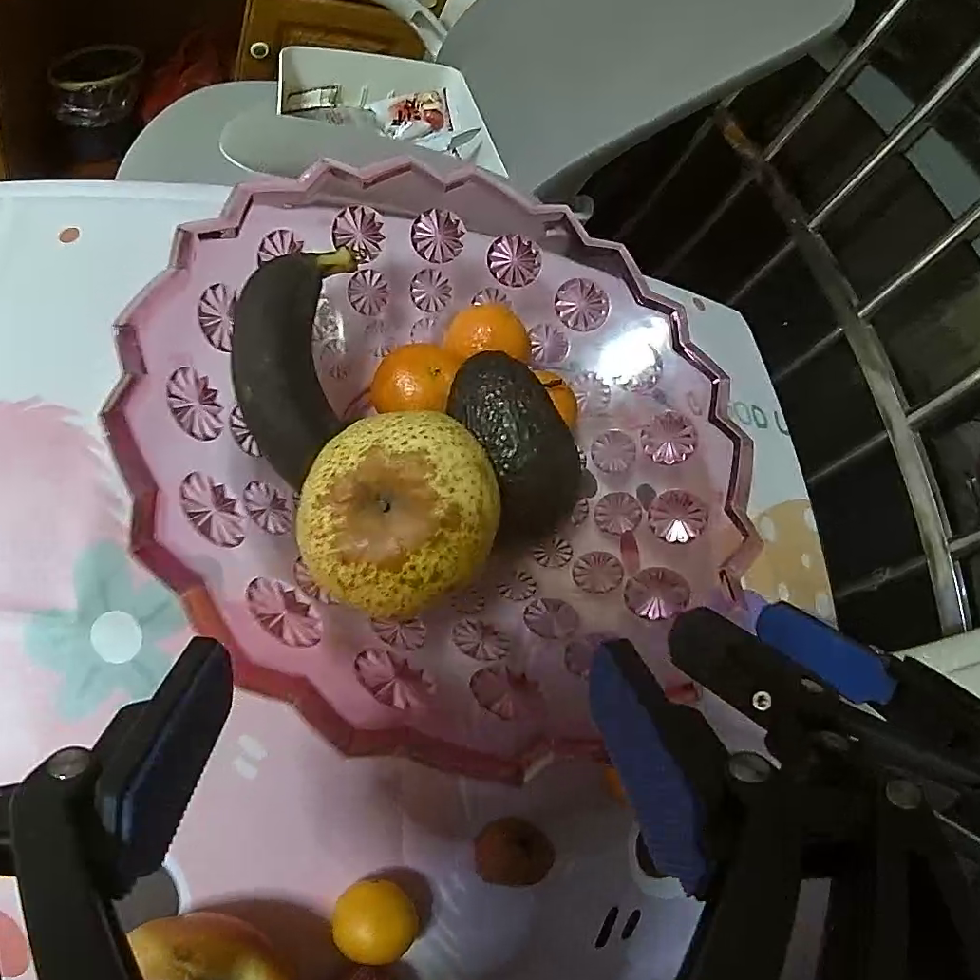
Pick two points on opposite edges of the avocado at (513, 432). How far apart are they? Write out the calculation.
True size ≈ 7.7 cm
Edges: (483, 351), (551, 532)
Size in the image = √((551 − 483)² + (532 − 351)²) = 193 px
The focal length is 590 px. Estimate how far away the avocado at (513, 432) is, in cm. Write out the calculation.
Depth = focal length × true size ÷ size in the image = 590 × 7.7 ÷ 193 = 23.5 cm
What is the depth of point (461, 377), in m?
0.225
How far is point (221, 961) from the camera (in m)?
0.130
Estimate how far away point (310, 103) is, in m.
0.597
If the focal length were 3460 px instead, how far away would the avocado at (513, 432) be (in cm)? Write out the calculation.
Depth = focal length × true size ÷ size in the image = 3460 × 7.7 ÷ 193 = 138.0 cm
